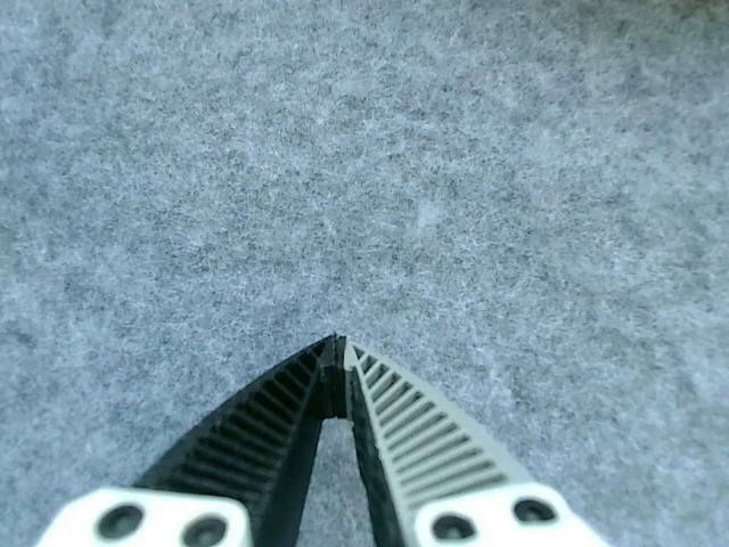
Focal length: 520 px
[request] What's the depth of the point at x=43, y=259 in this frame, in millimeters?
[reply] around 134mm
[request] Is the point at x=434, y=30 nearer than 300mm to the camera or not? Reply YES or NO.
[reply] YES
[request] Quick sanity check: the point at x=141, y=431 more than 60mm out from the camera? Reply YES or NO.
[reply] YES
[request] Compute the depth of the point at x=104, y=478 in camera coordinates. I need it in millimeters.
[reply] around 129mm
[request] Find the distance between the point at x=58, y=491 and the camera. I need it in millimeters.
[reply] around 129mm
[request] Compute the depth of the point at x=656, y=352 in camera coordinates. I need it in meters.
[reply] around 0.125m
